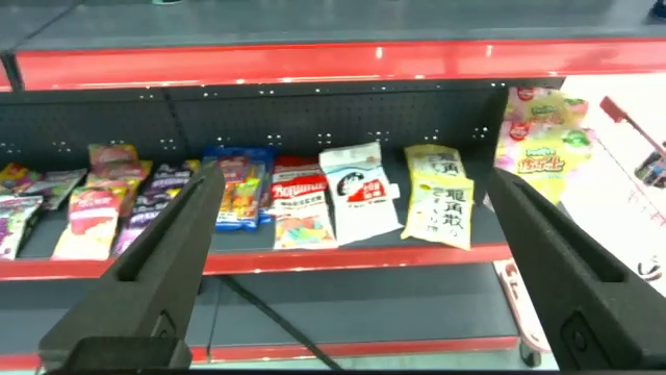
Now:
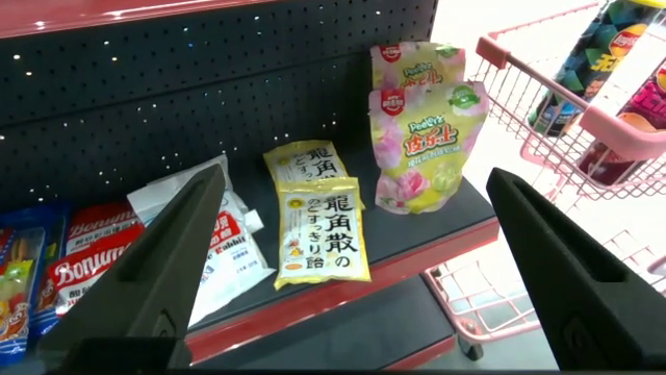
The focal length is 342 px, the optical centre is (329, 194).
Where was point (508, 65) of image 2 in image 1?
[623, 120]
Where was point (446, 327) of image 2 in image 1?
[512, 328]
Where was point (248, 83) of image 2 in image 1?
[412, 96]
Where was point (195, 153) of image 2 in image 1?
[359, 136]
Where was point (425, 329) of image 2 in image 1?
[494, 323]
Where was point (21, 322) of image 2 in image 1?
[254, 211]
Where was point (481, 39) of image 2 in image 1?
[606, 97]
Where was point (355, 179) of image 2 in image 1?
[471, 181]
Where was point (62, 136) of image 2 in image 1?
[290, 108]
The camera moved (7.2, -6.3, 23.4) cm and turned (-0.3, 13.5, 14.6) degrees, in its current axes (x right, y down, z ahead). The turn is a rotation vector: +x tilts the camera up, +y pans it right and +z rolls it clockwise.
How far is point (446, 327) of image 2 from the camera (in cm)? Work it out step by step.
In image 1: (512, 328)
Lens distortion: small
Without the rotation = (512, 328) rotated by (0.3, -13.5, -14.6) degrees = (443, 277)
Shift in y = 277 - 327 = -50 px
Pixels from centre = 277 - 194 = 83 px
Depth = (focal length × move down - pixels from centre × move ahead) / shift = (342 × (-6.3) - 83 × 23.4) / (-50) = (-2154.6 - 1942.2) / (-50) = -4096.8 / (-50) = 81.9 cm
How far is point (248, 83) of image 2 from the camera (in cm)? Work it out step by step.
In image 1: (412, 96)
Lens distortion: small
Without the rotation = (412, 96) rotated by (0.3, -13.5, -14.6) degrees = (304, 89)
Shift in x = 304 - 248 = 56 px
Pixels from centre = 304 - 329 = -25 px
Depth = (focal length × move right - pixels from centre × move ahead) / shift = (342 × 7.2 - (-25) × 23.4) / 56 = (2462.4 - (-585)) / 56 = 3047.4 / 56 = 54.4 cm
